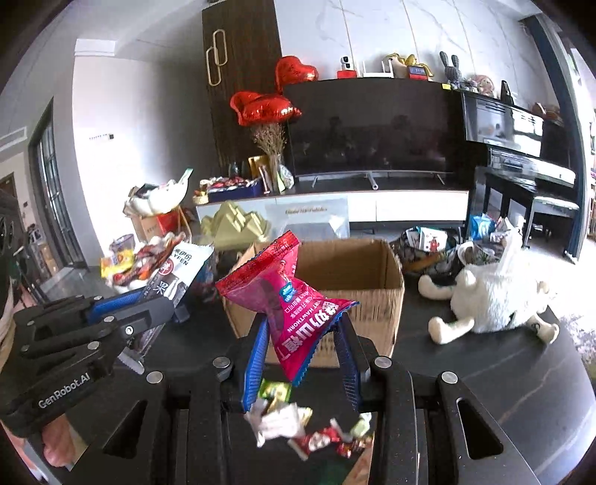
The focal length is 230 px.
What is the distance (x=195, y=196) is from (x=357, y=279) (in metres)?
1.52

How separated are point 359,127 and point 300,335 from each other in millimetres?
1626

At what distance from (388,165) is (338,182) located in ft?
1.31

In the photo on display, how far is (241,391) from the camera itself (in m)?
0.07

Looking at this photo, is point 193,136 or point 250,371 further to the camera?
point 193,136

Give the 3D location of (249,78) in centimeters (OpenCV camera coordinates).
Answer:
(-39.9, -136.9, 134.3)

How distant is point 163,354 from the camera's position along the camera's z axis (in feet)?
1.22

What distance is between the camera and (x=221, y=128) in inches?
62.83

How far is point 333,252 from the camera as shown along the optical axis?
38.6 cm

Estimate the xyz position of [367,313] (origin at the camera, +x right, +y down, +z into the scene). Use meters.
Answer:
(0.077, 0.066, 0.256)

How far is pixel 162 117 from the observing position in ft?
6.99

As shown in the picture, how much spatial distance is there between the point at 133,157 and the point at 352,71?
2.31m

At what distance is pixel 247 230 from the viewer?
551 mm

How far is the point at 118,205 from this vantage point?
1744mm

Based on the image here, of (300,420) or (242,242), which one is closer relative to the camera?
(300,420)

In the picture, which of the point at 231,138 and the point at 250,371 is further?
the point at 231,138

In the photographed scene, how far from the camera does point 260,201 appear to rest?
1461 millimetres

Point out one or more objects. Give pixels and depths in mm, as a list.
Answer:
- crumpled pink hawthorn snack packet (290, 298): 112 mm
- white plush toy (492, 294): 281 mm
- bar (179, 272): 145 mm
